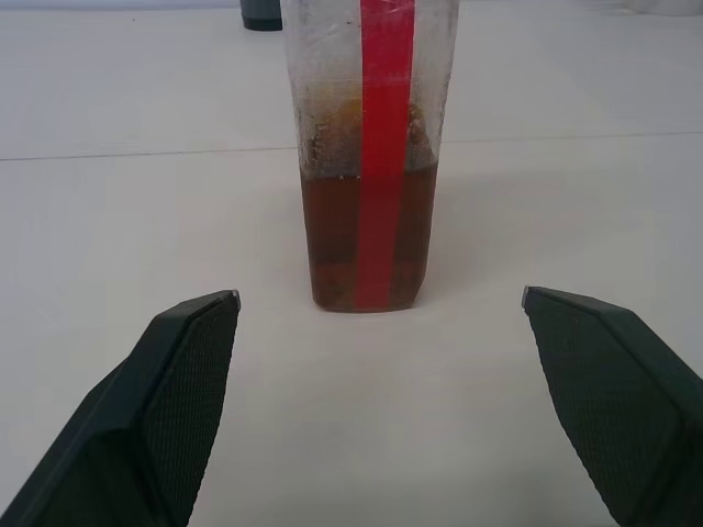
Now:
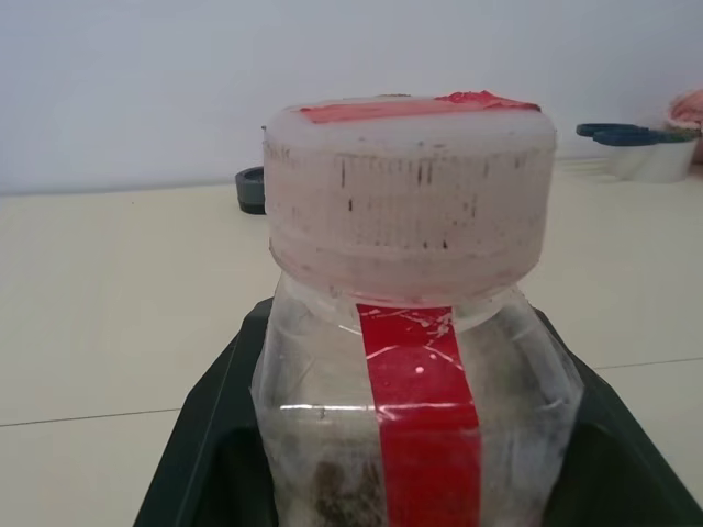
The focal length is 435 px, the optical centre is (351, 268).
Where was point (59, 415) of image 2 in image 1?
[85, 159]
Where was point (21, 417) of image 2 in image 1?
[52, 160]
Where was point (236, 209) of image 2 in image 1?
[239, 27]
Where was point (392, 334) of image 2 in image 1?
out of view
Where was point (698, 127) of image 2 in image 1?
out of view
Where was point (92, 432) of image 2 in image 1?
[115, 169]
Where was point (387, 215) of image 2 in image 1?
out of view
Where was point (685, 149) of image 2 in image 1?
out of view
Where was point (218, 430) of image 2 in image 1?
on the gripper
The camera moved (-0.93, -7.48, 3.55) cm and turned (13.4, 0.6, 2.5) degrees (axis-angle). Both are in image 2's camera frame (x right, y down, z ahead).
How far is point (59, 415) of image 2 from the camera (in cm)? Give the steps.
Same point in image 1: (85, 159)
Lens distortion: small
Corrected for the turn = (85, 159) rotated by (-13.4, -0.6, -2.5) degrees = (84, 274)
Parallax in y = 274 - 415 = -141 px
Pixels from centre = 274 - 268 = 6 px
Depth = (focal length * move down - pixels from centre * move ahead) / parallax = (435 * (-7.48) - 6 * 3.55) / (-141) = (-3253.8 - 21.3) / (-141) = -3275.1 / (-141) = 23.2 cm
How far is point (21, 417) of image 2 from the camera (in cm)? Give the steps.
Same point in image 1: (52, 160)
Lens distortion: small
Corrected for the turn = (52, 160) rotated by (-13.4, -0.6, -2.5) degrees = (51, 276)
Parallax in y = 276 - 417 = -141 px
Pixels from centre = 276 - 268 = 8 px
Depth = (focal length * move down - pixels from centre * move ahead) / parallax = (435 * (-7.48) - 8 * 3.55) / (-141) = (-3253.8 - 28.4) / (-141) = -3282.2 / (-141) = 23.3 cm
